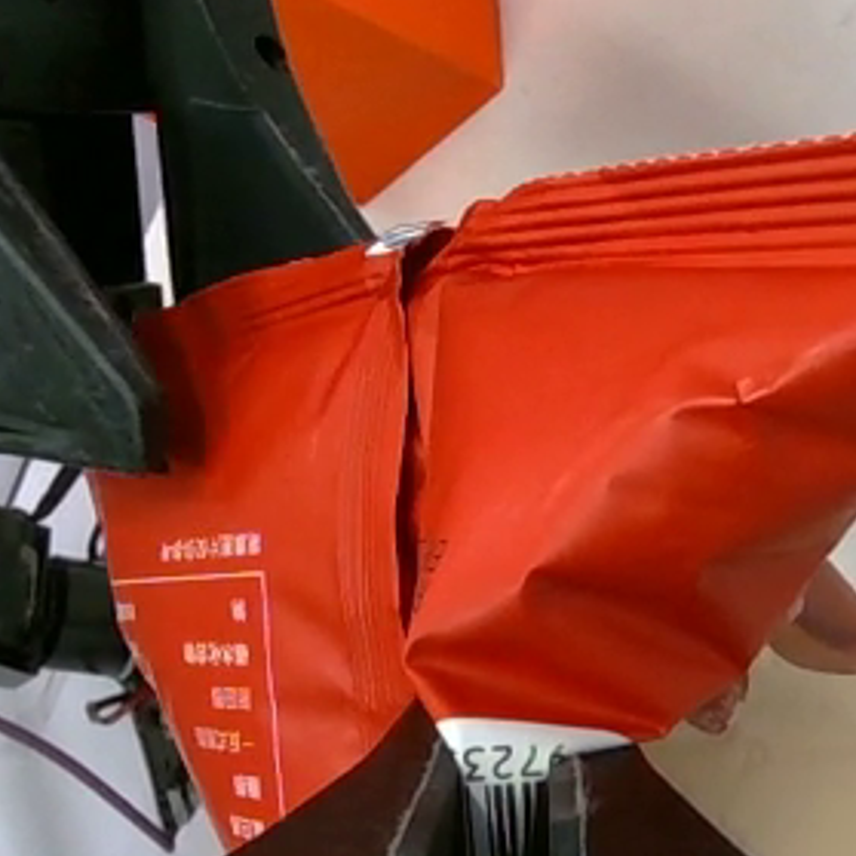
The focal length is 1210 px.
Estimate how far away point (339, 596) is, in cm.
15.6
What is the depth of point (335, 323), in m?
0.16
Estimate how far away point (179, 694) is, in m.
0.18
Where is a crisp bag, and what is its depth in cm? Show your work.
Location: (679, 360)
Opposite edges: (689, 157), (752, 657)
Span in pixels = sqrt((752 - 689)^2 + (657 - 157)^2) = 504 px
Actual span ≈ 4.9 cm
Depth = focal length * actual span / span in pixels = 1210 * 4.9 / 504 = 11.8 cm
